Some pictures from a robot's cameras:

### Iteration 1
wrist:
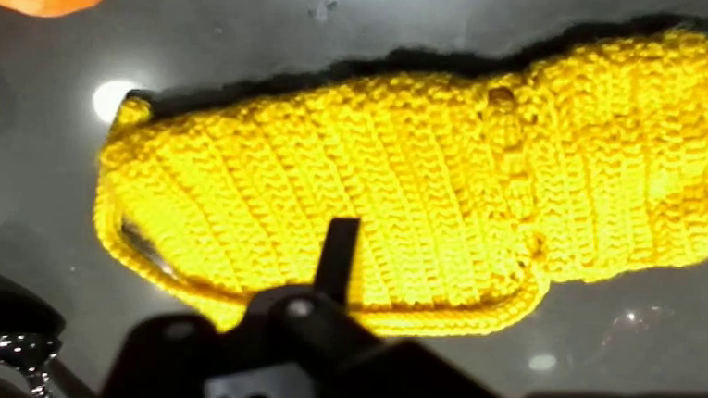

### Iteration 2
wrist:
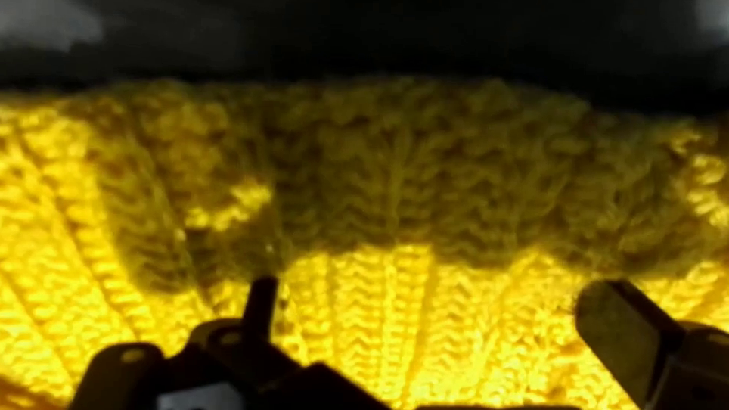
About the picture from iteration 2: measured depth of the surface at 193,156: 11.5 cm
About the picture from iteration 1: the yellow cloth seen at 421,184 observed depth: 31.0 cm
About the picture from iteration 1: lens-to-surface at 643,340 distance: 42.9 cm
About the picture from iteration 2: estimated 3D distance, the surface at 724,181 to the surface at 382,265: 7.8 cm
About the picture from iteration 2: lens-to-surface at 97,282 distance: 13.2 cm
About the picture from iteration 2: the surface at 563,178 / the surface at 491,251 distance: 2.4 cm
